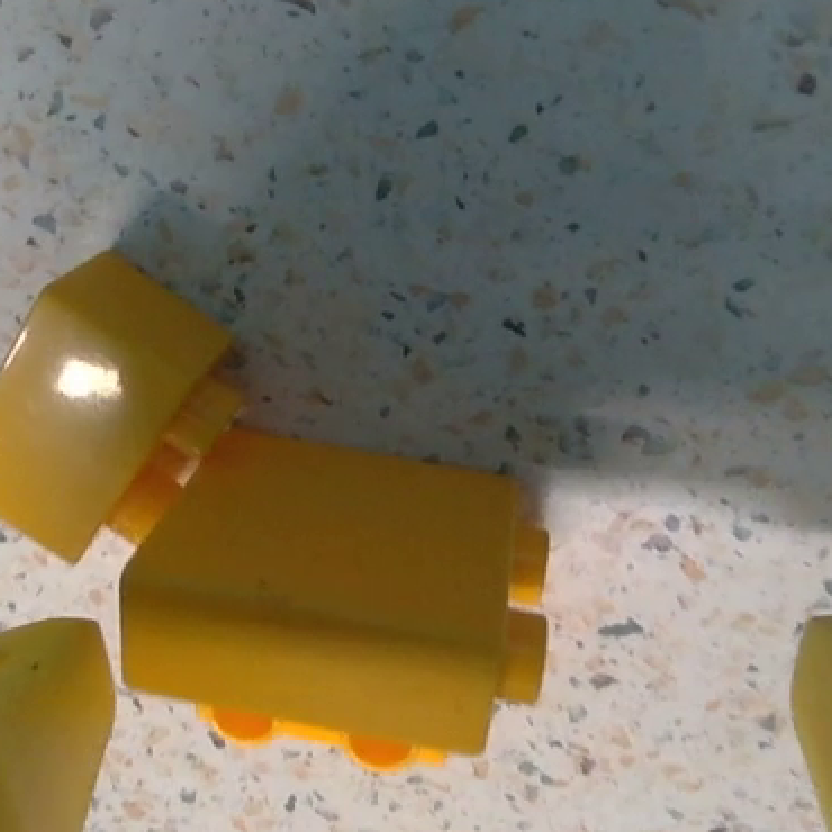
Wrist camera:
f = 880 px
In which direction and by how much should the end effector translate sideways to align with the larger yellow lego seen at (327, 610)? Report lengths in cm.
Left 1.2 cm.
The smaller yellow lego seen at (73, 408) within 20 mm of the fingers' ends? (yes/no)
No.
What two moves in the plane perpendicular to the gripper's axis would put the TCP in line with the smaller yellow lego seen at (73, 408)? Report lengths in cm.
Left 4.2 cm, up 2.1 cm.
